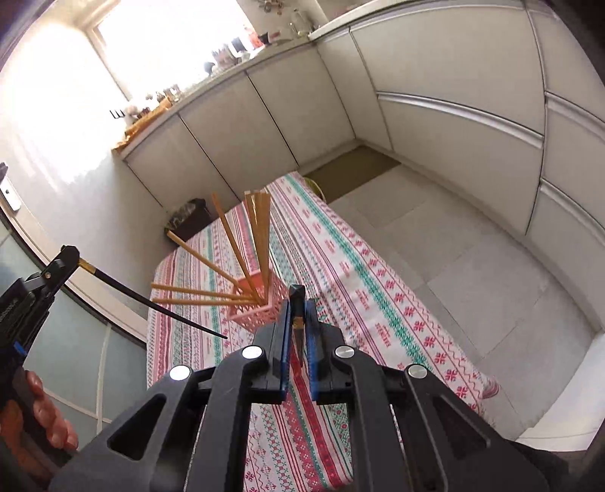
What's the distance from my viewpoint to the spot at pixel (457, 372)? around 21.1 centimeters
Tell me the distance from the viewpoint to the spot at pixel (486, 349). around 41.8 centimeters
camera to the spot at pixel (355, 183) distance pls around 112.3 centimeters
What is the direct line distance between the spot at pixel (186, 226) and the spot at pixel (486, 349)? around 126.5 centimeters
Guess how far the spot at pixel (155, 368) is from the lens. around 43.1 centimeters
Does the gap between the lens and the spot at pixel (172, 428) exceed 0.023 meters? yes
